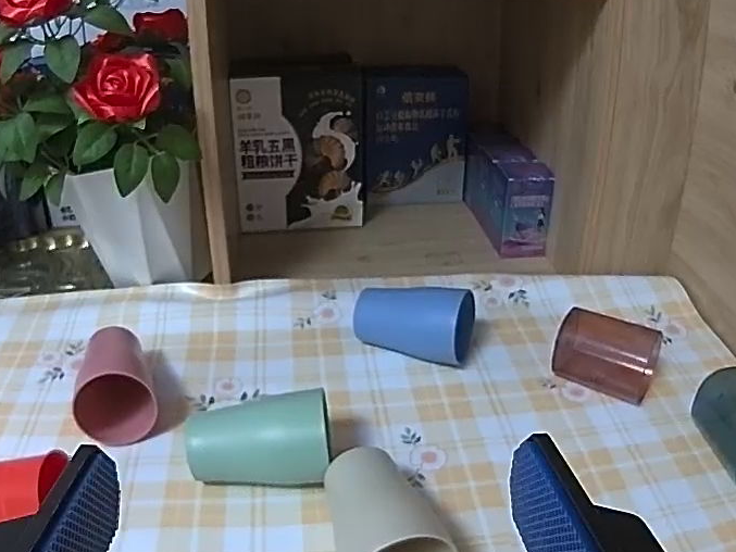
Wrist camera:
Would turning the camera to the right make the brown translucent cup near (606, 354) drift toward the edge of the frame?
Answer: no
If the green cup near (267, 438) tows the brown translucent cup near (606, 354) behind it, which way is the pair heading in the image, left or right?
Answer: left
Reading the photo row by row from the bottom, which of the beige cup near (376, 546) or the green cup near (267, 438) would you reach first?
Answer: the beige cup
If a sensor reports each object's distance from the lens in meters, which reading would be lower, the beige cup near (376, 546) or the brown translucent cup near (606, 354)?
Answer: the beige cup
